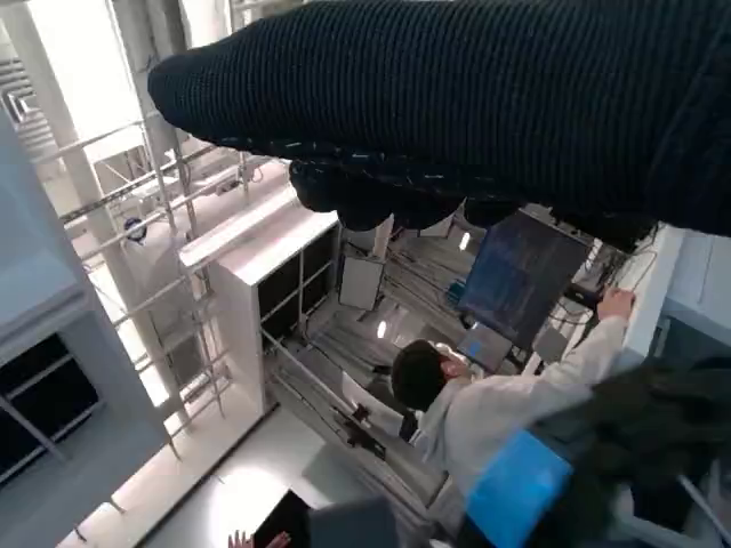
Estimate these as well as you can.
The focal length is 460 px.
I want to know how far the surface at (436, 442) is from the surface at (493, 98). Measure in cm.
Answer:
121.4 cm.
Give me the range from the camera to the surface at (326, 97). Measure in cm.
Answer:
7.0 cm.
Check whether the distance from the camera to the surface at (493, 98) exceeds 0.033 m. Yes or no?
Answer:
Yes.
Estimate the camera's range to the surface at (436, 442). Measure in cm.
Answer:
117.2 cm.
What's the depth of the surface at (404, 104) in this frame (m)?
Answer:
0.065 m.
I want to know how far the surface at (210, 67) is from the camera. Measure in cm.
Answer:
7.8 cm.
